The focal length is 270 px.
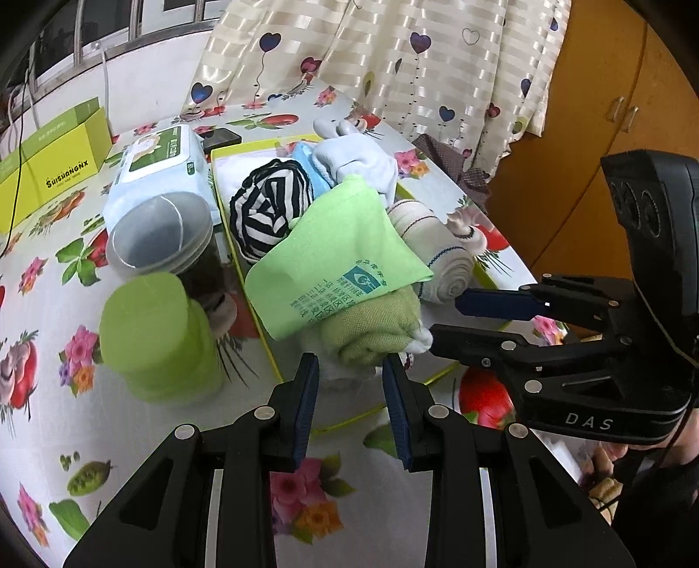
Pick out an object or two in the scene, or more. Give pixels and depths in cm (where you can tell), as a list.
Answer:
- light green cloth [341,245]: 13.7 cm
- wipes pack [164,157]: 16.0 cm
- woven green roll [371,328]: 11.5 cm
- yellow-green carton [57,162]

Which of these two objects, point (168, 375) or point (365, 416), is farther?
point (365, 416)

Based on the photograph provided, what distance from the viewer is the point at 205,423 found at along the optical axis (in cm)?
12.0

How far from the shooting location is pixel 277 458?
0.065m

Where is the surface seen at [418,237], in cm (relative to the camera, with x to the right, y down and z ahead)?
(4.6, -3.6, 16.6)

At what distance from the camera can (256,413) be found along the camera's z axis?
76 mm

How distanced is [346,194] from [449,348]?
0.105m

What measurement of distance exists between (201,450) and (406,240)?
15.9 centimetres

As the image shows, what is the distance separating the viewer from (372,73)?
1.505ft

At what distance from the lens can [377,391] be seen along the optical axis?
0.150 metres

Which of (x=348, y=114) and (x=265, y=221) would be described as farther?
(x=348, y=114)

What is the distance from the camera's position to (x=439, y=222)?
174 millimetres

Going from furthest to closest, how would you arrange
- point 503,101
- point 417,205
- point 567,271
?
1. point 567,271
2. point 503,101
3. point 417,205

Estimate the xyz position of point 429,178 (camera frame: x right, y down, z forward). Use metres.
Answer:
(0.099, -0.138, 0.292)

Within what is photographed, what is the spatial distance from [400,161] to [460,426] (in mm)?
324

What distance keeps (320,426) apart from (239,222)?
0.425 ft

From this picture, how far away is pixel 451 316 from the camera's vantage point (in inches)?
7.38

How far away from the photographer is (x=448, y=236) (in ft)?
0.539
